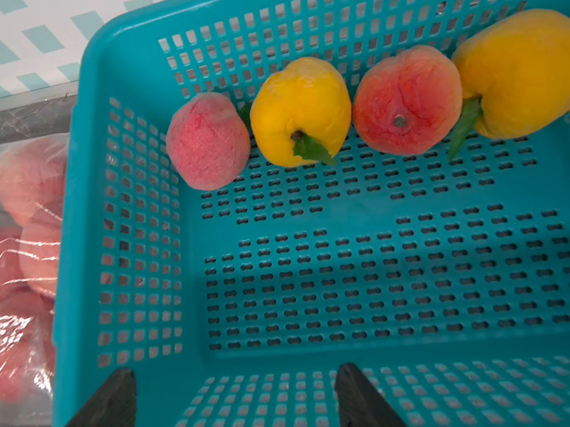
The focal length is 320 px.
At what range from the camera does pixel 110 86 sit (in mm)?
212

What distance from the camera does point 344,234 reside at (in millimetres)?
259

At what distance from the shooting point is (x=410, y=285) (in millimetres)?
245

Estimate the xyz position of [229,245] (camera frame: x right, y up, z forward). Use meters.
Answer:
(-0.048, -0.025, 0.264)

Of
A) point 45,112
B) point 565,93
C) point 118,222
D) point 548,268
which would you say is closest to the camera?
point 118,222

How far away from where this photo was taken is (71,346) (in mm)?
151

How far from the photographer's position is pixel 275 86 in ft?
0.74

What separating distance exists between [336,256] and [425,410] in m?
0.11

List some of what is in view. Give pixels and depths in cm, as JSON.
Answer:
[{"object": "yellow peach", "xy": [300, 111], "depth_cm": 22.2}, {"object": "basket", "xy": [377, 272], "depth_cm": 24.9}]

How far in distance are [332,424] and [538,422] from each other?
8.3 centimetres

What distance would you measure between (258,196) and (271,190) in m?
0.01

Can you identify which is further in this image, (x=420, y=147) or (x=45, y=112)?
(x=45, y=112)

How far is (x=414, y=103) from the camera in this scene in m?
0.22

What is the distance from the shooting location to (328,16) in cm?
23.1

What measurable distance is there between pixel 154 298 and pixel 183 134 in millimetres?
110

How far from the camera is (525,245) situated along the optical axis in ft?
0.81

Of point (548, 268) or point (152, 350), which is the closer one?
point (152, 350)

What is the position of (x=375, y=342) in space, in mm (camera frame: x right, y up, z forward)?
(60, -84, 235)
